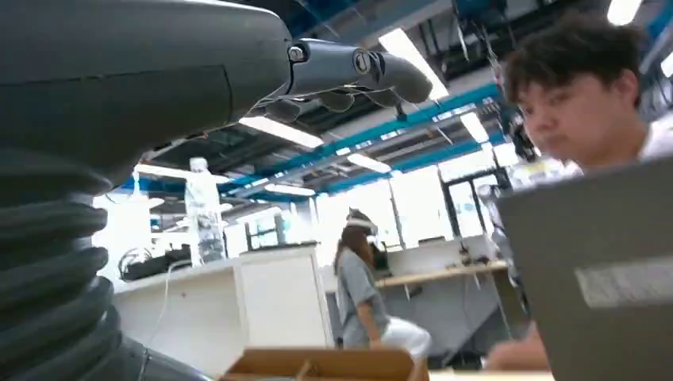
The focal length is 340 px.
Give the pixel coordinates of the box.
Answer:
[325,364]

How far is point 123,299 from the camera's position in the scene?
936 millimetres
